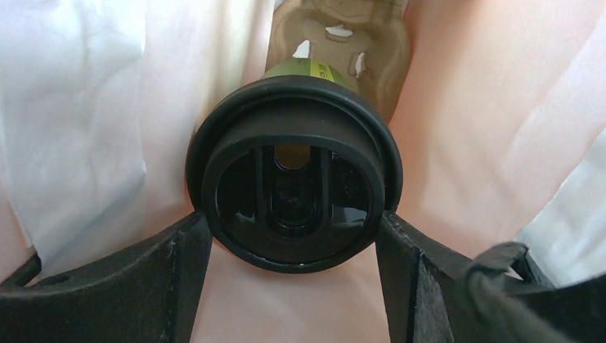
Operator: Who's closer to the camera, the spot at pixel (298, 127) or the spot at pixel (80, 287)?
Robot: spot at pixel (80, 287)
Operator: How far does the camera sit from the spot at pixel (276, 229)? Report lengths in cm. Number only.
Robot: 14
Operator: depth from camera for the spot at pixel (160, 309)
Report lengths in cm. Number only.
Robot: 10
